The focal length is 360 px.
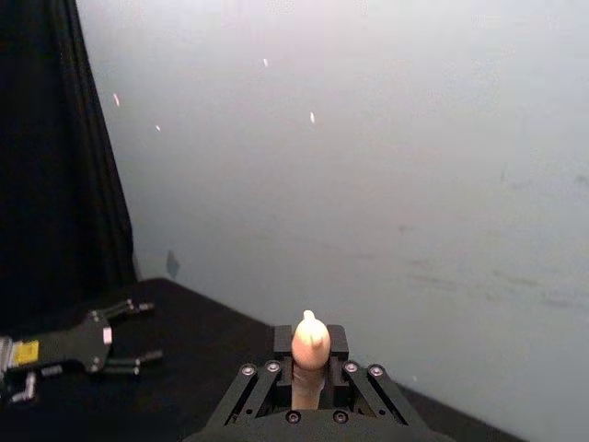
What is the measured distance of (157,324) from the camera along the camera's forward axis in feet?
2.31

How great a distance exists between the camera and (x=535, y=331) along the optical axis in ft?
1.19

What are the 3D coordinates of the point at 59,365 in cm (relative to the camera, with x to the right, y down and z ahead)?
(-24.7, 15.3, 38.1)

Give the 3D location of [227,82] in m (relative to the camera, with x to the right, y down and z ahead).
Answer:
(-0.105, -0.225, 0.586)

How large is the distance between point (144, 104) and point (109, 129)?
0.725 ft

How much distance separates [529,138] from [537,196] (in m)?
0.05

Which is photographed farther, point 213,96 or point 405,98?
point 213,96

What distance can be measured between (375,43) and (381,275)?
281 millimetres

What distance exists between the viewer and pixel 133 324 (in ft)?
2.34

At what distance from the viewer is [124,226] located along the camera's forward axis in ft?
3.27

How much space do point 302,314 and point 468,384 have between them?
0.866 ft

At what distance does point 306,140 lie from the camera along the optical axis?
505 millimetres

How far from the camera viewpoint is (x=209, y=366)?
56.1cm

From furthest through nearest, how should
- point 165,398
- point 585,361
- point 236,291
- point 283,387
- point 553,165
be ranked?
point 236,291 → point 165,398 → point 585,361 → point 553,165 → point 283,387

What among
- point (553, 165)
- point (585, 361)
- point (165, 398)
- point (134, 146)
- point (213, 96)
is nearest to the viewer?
point (553, 165)

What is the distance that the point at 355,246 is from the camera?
49.3 centimetres

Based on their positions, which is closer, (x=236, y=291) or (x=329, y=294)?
(x=329, y=294)

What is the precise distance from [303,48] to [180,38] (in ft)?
0.96

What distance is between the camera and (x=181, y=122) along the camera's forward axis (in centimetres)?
70.6

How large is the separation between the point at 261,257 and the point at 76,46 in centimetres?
73.9

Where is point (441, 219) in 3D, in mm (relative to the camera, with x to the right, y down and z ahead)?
(166, -2, 402)

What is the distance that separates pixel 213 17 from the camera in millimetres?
571

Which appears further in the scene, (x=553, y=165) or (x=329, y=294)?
(x=329, y=294)
